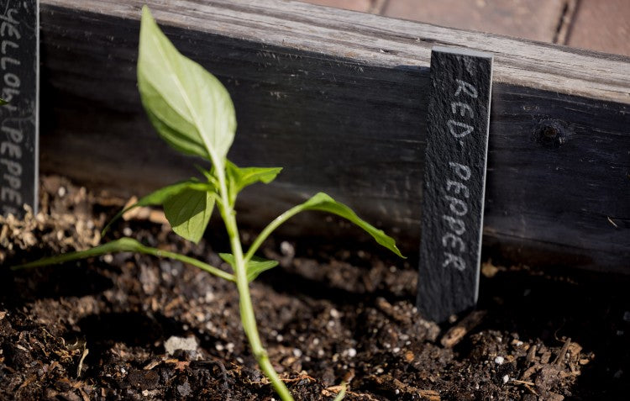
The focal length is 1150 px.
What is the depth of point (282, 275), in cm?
50.4
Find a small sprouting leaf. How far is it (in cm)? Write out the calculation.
Position in the image: (183, 97)
Opposite edges: (143, 7), (222, 167)
Size in pixels = √((222 − 143)² + (167 − 7)²) = 178 px
Actual size ≈ 5.8 cm
Depth = focal length × actual size / size in pixels = 1150 × 5.8 / 178 = 37.5 cm
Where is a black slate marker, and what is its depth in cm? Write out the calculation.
Position in the image: (453, 181)
Opposite edges: (445, 319), (463, 50)
Size in pixels = √((463 − 445)² + (319 − 50)²) = 270 px
Actual size ≈ 10.2 cm
Depth = focal length × actual size / size in pixels = 1150 × 10.2 / 270 = 43.4 cm
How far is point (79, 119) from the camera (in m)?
0.497
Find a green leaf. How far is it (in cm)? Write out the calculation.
Position in the image: (123, 248)
Opposite edges: (11, 266), (233, 275)
Size in pixels = √((233 − 11)² + (275 − 266)²) = 222 px
Actual size ≈ 7.6 cm
Depth = focal length × actual size / size in pixels = 1150 × 7.6 / 222 = 39.4 cm
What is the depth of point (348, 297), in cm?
49.0
